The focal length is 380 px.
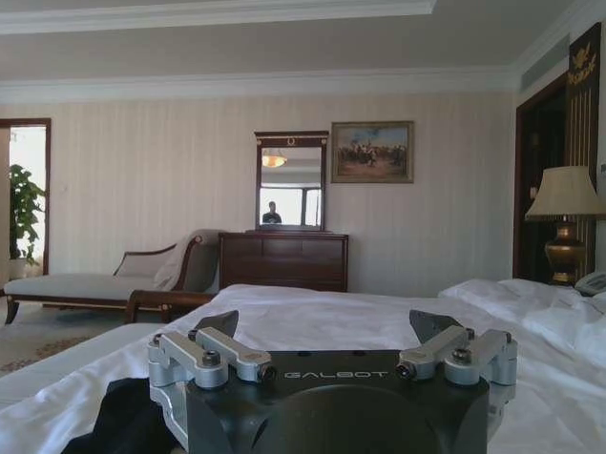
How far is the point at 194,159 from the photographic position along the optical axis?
153.24 inches

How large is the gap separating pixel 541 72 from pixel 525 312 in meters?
2.729

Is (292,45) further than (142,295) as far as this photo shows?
Yes

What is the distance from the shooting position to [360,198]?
12.121 feet

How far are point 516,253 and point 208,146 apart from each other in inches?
123.41

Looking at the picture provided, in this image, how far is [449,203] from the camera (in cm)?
359.3

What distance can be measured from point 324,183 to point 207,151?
4.133ft

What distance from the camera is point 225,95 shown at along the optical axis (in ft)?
12.665

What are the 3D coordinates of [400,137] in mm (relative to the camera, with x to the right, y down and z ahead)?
(940, -863, 3647)

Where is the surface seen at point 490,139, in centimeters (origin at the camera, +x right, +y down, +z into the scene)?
(177.0, -82.7, 355.5)

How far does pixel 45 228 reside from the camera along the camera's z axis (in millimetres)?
4058

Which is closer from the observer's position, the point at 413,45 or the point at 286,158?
the point at 413,45

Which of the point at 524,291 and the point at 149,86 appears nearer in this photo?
the point at 524,291

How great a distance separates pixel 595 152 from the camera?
93.14 inches

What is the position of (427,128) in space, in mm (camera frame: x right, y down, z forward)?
(1192, -951, 3625)

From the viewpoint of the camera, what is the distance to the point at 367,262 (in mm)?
3676

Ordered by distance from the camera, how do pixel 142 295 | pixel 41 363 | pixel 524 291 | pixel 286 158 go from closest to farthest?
pixel 41 363 < pixel 524 291 < pixel 142 295 < pixel 286 158

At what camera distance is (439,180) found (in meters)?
3.607

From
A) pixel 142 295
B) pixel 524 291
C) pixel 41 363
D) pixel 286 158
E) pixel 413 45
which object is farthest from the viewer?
pixel 286 158

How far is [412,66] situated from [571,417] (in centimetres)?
349.6

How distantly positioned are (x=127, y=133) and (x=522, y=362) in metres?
4.132

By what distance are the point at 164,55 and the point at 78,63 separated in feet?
2.917

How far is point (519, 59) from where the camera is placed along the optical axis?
131.78 inches
